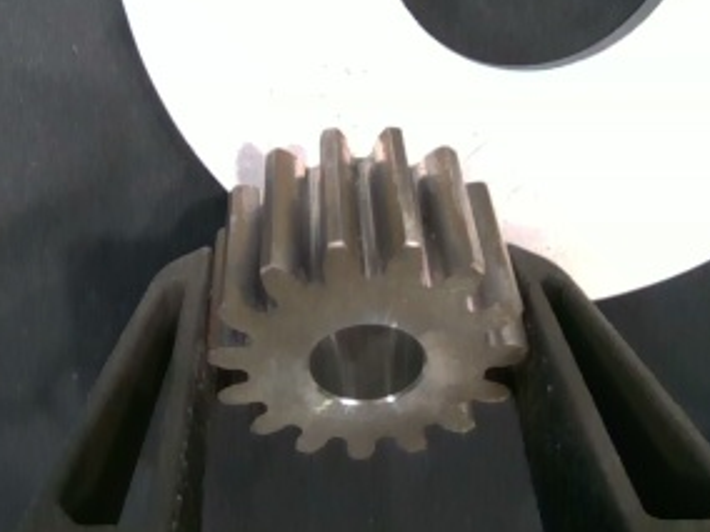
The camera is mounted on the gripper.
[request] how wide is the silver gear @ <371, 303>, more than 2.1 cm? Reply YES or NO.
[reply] YES
